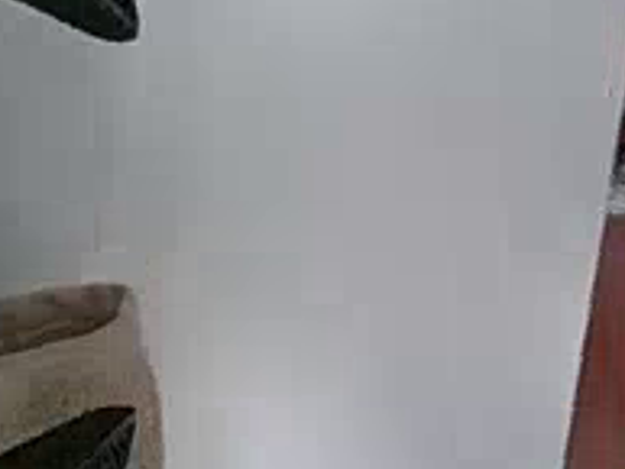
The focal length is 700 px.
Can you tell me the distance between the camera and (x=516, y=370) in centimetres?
49.3

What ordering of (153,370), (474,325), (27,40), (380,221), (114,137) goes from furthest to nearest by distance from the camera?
(474,325)
(380,221)
(153,370)
(114,137)
(27,40)

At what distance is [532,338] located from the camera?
0.500m

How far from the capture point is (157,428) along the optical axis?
291 mm

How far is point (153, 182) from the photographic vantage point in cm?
28.0

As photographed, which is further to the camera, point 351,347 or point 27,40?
point 351,347

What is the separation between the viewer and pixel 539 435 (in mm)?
540

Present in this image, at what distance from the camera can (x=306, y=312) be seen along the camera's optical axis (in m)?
0.346

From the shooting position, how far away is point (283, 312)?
33.7 centimetres

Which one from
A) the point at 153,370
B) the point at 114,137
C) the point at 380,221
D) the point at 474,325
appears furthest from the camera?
the point at 474,325

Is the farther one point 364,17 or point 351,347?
point 351,347

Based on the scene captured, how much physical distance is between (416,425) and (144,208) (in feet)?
0.765

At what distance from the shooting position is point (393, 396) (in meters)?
0.406

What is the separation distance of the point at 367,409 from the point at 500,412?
146mm

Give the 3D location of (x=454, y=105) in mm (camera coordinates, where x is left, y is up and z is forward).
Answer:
(-80, 73, 385)

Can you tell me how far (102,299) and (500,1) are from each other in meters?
0.271

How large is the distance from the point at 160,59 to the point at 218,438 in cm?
16.8

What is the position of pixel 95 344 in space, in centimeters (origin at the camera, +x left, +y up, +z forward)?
(7.5, -3.9, 26.3)

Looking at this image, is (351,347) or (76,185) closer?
(76,185)

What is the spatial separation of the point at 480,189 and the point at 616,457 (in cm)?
286.0

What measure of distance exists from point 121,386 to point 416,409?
208 mm

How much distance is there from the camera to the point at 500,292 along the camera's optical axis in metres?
0.458

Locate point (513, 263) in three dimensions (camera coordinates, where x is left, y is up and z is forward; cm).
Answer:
(-13.6, -2.0, 46.0)
